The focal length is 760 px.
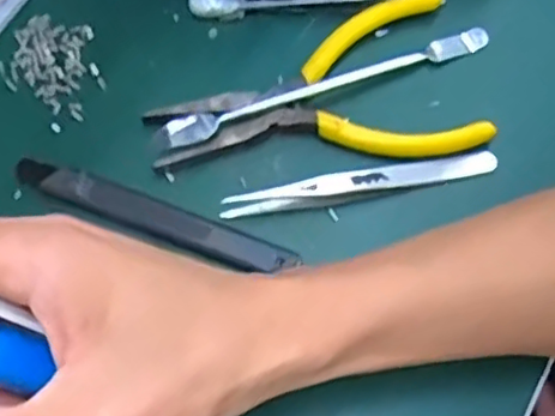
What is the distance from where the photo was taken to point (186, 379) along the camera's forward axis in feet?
0.733

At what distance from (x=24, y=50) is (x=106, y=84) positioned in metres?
0.044

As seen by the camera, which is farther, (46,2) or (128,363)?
(46,2)

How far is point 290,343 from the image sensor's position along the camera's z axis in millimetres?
243

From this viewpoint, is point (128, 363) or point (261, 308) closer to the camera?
point (128, 363)

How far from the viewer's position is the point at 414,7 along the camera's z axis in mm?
370

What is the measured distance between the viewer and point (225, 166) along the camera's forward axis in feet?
1.131

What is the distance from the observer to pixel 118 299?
22.3 cm

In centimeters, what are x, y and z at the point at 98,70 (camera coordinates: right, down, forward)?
(-8.5, -6.5, 36.8)

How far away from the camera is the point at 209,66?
0.368 metres

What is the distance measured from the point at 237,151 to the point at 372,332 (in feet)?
0.410

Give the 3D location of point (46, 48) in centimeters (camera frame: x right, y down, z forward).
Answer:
(-11.0, -7.6, 37.2)

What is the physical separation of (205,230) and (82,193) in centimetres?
5.6

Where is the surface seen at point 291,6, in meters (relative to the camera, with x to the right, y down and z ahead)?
(0.007, -0.097, 0.371)

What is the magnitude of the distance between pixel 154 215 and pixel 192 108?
0.054 meters

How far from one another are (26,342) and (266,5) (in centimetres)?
20.9

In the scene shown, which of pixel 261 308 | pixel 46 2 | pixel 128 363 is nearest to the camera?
pixel 128 363

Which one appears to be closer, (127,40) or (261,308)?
(261,308)

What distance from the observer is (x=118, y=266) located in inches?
8.96

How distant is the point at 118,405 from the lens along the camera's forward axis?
0.705 ft

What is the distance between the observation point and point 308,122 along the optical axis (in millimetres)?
346

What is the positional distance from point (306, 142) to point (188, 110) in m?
0.055

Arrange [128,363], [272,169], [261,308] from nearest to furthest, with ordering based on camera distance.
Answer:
[128,363] → [261,308] → [272,169]
